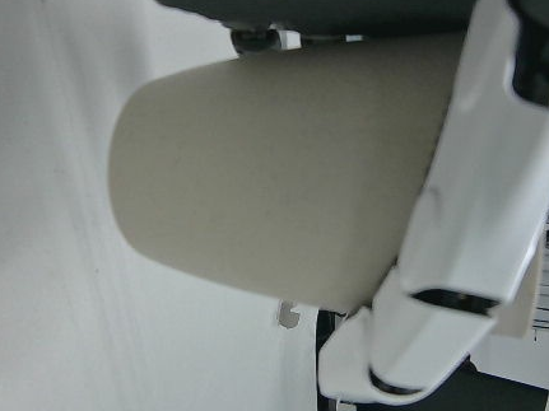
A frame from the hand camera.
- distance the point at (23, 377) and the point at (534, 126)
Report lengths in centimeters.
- Estimated: 24.2 cm.
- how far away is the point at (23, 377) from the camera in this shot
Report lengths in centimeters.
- I'd estimate 25.7 cm.
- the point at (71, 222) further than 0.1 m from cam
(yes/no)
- Yes.
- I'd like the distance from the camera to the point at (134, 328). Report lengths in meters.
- 0.338 m or so.
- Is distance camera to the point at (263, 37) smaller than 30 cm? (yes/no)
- Yes.
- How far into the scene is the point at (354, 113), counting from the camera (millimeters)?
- Depth: 116 mm.
